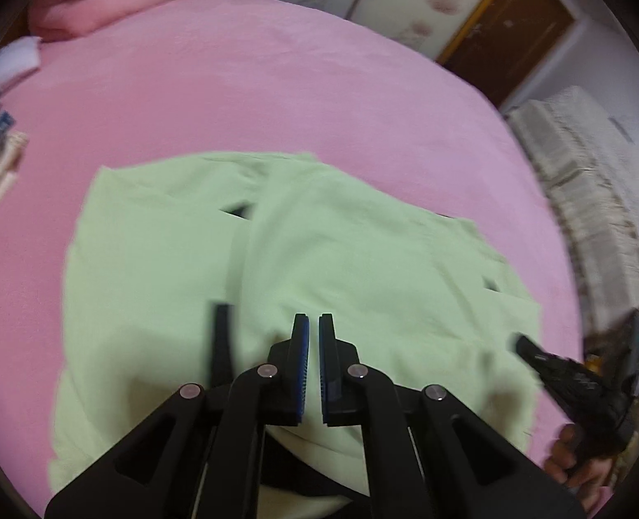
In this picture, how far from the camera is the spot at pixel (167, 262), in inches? 6.8
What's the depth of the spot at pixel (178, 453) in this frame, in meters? 0.040
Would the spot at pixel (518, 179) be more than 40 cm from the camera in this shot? Yes
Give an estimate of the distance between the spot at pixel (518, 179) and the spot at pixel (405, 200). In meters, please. 0.614
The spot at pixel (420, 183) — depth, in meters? 0.329
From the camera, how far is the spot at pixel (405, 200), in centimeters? 29.8
